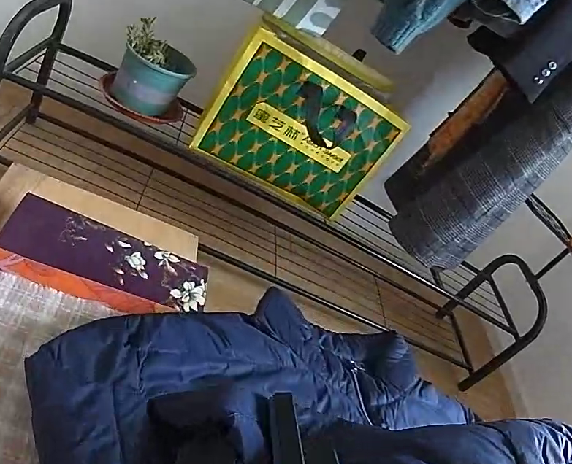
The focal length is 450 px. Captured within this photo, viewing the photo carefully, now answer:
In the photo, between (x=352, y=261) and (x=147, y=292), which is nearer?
(x=147, y=292)

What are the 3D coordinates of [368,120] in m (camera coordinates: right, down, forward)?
(0.155, -0.210, 0.819)

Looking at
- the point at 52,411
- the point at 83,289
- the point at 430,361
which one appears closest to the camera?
the point at 52,411

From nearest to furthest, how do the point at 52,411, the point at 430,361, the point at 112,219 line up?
the point at 52,411 → the point at 112,219 → the point at 430,361

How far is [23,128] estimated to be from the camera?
99.3 centimetres

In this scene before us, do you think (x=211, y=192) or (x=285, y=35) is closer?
(x=285, y=35)

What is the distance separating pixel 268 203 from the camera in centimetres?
132.9

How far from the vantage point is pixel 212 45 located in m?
1.074

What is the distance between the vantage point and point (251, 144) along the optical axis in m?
0.856

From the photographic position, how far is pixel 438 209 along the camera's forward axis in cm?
84.5

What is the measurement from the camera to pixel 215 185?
4.035 feet

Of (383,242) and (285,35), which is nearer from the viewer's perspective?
(285,35)

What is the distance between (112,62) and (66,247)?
0.707m

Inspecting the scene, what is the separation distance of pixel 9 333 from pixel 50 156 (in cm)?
77.9

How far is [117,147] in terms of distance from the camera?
1.103m

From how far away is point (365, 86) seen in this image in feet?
2.768

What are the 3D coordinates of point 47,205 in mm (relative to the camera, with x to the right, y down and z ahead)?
(-361, -50, 623)

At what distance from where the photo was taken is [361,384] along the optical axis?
481 mm

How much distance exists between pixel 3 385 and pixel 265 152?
66.0 centimetres

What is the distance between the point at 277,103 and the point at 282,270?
508 millimetres

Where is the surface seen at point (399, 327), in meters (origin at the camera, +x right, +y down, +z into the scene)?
(0.349, 0.286, 1.329)

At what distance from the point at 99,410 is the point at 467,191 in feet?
2.438

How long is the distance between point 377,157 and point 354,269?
1.871 ft
